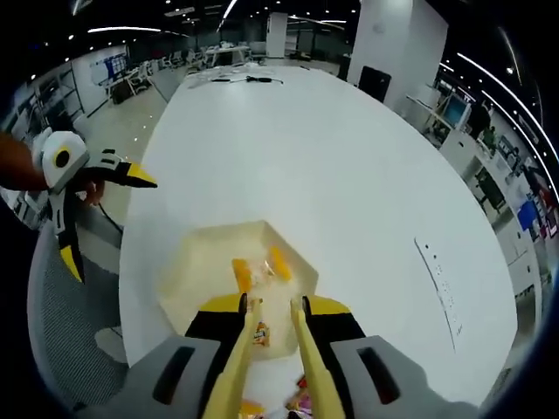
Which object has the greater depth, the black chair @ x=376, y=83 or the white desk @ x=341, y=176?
the black chair
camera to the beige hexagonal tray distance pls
approx. 25.2 centimeters
